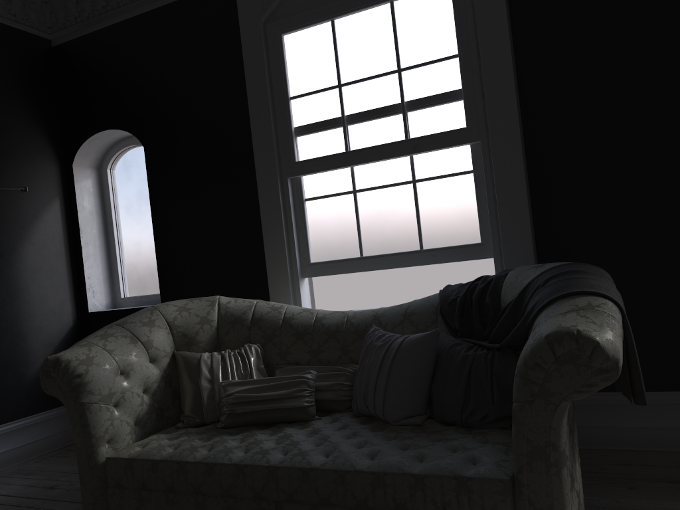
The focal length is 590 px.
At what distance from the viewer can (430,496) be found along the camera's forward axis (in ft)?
7.19

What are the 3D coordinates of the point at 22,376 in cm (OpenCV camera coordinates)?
(-251, 87, 467)

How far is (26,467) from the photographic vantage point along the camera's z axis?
4422mm

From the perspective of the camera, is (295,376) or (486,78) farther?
(486,78)

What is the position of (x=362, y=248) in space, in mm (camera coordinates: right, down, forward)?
(152, -124, 4030)

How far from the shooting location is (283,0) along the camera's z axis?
163 inches

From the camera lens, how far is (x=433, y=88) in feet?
12.2

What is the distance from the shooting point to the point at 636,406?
3375 millimetres

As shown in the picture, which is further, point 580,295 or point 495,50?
point 495,50

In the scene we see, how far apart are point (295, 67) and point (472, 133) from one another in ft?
4.49

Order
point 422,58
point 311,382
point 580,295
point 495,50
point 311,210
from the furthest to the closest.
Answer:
point 311,210
point 422,58
point 495,50
point 311,382
point 580,295

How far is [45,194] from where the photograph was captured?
502 centimetres

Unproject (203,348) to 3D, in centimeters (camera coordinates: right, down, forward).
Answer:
(-83, 50, 359)

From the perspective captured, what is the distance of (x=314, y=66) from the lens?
407 cm

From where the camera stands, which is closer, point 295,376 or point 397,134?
point 295,376

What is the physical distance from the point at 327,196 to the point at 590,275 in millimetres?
2107

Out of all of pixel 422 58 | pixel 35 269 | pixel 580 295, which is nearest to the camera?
pixel 580 295

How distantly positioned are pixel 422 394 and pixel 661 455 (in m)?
1.50

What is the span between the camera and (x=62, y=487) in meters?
3.86

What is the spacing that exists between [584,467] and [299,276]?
2147 millimetres

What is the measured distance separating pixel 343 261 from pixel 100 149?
2.73 m

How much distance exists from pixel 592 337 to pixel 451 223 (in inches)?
75.9

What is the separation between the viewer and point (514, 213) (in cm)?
350
